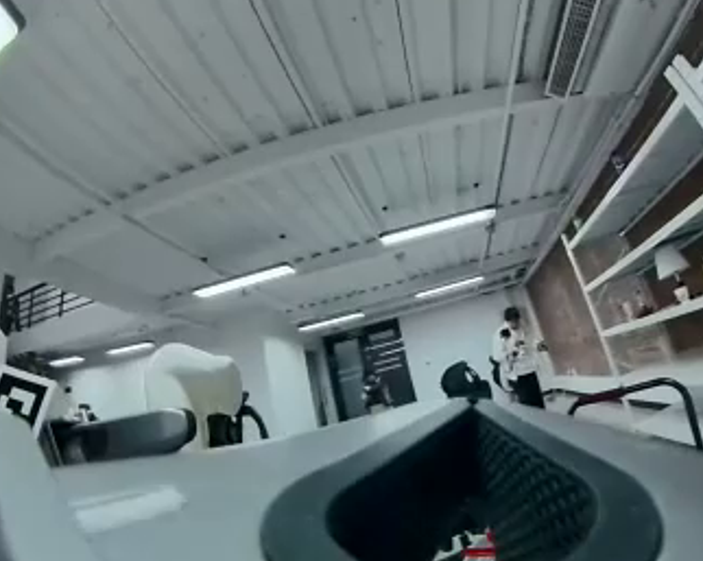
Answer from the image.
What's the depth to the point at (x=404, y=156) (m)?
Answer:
Somewhere near 2.58 m.
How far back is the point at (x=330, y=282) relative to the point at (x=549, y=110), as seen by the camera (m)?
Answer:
2.95 m more distance.
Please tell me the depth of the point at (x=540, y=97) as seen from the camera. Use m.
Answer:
The depth is 1.76 m.
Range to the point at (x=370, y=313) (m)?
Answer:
Somewhere near 5.83 m.
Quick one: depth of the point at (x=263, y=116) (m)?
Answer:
It's about 2.09 m away.
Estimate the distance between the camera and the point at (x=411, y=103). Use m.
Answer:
Somewhere near 2.04 m.
